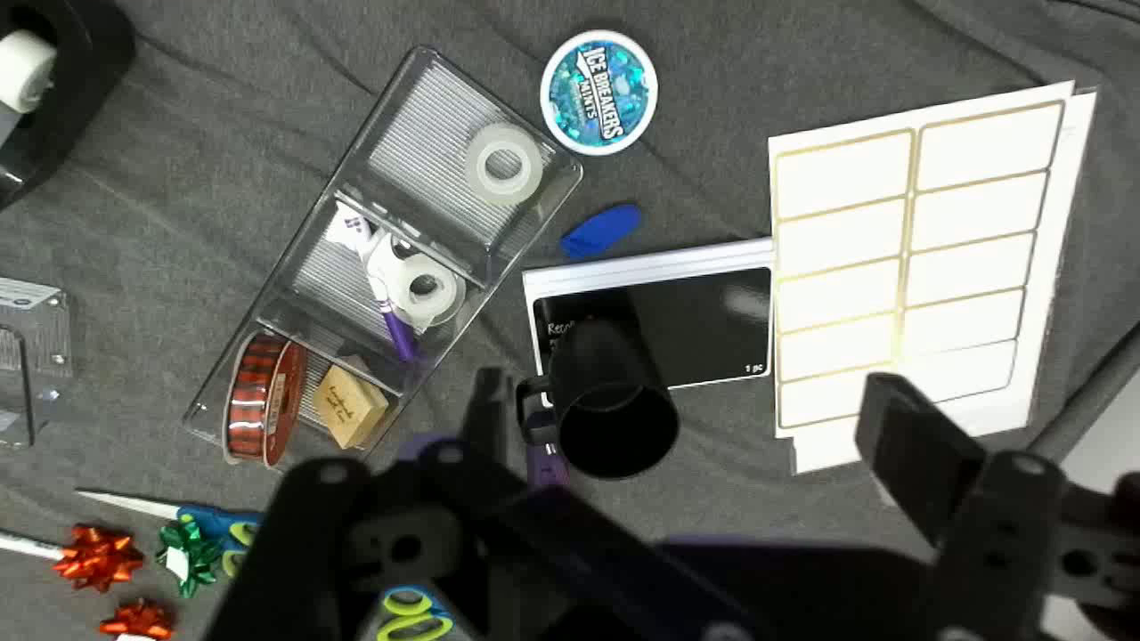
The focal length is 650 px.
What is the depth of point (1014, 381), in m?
0.591
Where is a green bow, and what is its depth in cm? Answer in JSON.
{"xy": [180, 535], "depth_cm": 58.1}
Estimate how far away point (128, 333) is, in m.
0.506
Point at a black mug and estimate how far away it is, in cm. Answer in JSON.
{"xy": [615, 412], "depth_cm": 50.7}
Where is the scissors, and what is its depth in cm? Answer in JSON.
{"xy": [227, 526], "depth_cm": 59.2}
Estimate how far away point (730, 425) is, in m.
0.595
